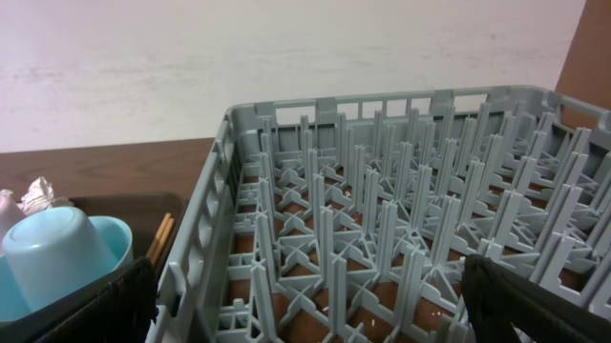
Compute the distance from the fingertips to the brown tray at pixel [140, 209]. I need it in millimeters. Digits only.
386
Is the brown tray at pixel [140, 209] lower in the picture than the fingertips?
no
